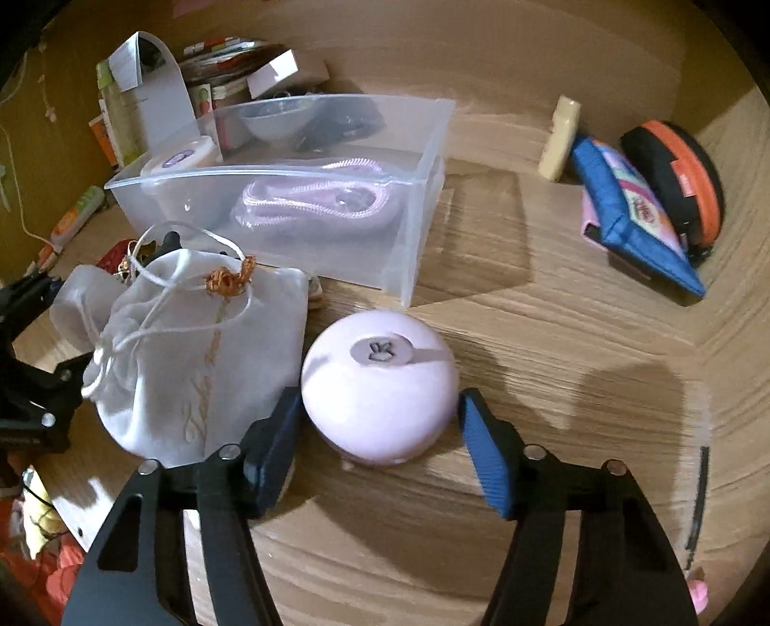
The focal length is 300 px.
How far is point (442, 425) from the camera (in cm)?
9.9
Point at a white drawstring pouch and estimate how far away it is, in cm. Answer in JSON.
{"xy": [193, 352], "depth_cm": 9.2}
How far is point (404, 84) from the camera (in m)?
0.27
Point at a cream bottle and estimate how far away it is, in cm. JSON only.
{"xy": [558, 140], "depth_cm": 22.6}
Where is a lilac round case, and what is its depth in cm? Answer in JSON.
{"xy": [380, 395], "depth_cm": 9.6}
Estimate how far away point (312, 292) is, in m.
0.16
